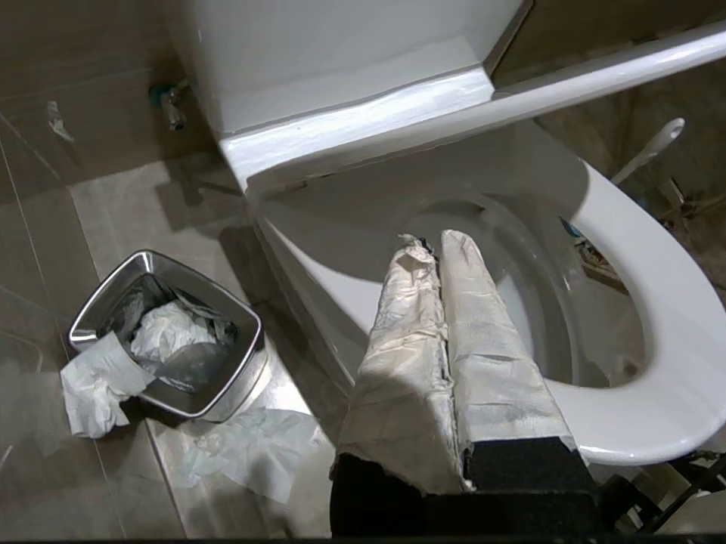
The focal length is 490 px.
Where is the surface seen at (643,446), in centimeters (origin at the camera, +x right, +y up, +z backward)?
(21.3, -13.3, -35.8)

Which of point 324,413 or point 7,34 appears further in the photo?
point 324,413

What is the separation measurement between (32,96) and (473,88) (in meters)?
0.70

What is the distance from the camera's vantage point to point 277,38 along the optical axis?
51.4 cm

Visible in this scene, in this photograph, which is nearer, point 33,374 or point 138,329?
point 33,374

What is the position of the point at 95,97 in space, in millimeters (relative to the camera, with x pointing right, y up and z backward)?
(-456, 298, -861)

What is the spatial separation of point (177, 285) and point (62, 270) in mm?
233

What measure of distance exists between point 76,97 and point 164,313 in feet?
1.29

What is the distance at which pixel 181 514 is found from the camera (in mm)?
855

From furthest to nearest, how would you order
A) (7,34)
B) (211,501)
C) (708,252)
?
(708,252), (211,501), (7,34)

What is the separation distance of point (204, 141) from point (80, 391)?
0.63 metres

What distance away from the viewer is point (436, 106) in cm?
70.4

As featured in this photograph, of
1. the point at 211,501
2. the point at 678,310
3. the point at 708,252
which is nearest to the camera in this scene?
the point at 678,310

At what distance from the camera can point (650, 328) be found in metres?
0.44

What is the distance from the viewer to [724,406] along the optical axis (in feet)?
1.23

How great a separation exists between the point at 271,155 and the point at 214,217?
46.9cm

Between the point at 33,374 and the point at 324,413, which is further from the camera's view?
the point at 324,413

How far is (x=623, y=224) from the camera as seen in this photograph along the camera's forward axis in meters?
0.51

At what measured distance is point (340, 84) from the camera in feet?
2.08

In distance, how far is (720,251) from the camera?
1.19 meters

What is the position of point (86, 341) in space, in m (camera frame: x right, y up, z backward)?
(-0.363, -0.091, -0.659)

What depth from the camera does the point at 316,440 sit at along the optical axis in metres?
0.94

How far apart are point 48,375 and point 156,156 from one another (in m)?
0.61
